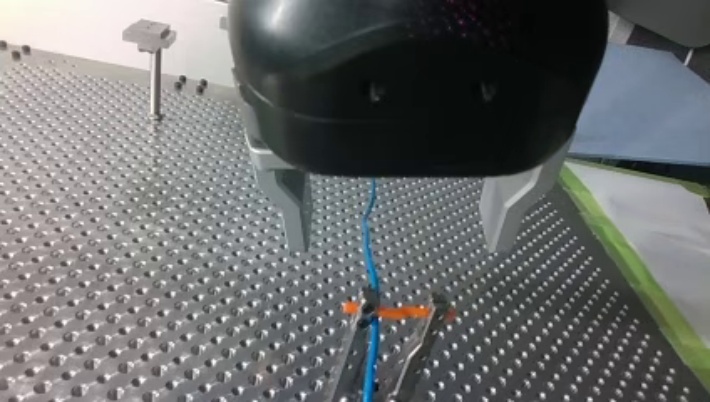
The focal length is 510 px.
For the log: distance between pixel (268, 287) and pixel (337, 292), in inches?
2.3 in
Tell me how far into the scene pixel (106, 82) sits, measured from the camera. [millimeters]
679 mm
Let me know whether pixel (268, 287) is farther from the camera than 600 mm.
No
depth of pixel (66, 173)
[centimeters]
48.5 cm
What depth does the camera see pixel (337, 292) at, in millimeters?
431 mm
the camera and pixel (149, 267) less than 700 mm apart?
Yes
